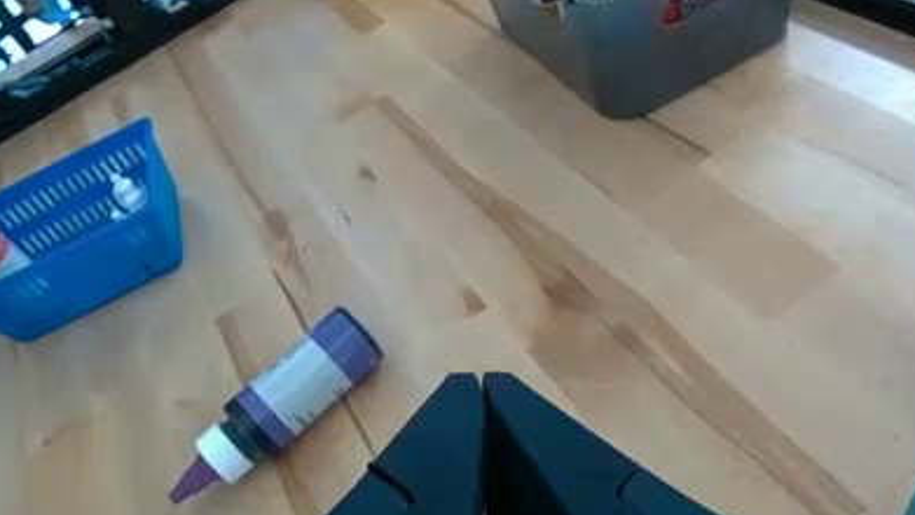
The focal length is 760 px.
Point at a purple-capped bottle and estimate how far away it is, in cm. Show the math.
Location: (328, 361)
Edge pixels: (171, 499), (363, 331)
Size in pixels = sqrt((363 - 171)**2 + (499 - 331)**2) = 255 px
Actual size ~ 12.0 cm
Depth = focal length * actual size / size in pixels = 760 * 12.0 / 255 = 35.8 cm
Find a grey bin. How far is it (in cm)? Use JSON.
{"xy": [625, 57], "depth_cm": 40.3}
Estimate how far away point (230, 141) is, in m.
0.582
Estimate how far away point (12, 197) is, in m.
0.530
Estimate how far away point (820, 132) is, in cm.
38.5
